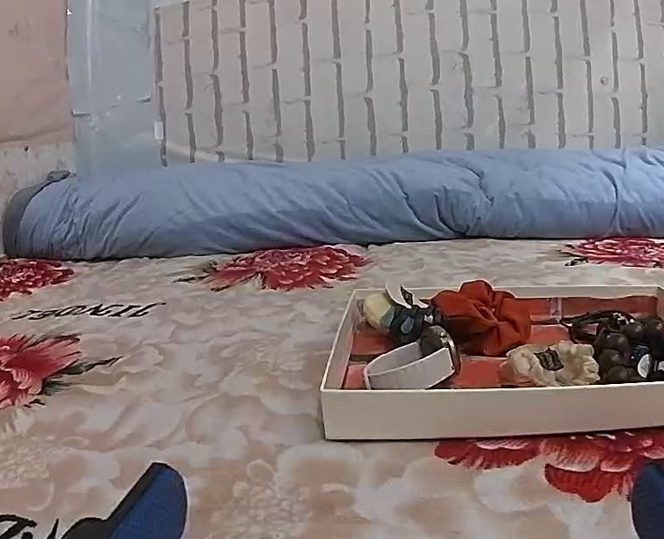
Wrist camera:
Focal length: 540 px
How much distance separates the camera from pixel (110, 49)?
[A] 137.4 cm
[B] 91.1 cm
[A]
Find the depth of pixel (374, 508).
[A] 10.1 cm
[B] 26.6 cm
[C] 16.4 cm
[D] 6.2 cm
[B]
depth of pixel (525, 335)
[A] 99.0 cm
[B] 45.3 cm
[B]
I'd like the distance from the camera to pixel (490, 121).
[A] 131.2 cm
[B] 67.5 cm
[A]
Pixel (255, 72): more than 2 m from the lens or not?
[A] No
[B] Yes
[A]
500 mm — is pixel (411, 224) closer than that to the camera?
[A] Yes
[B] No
[B]
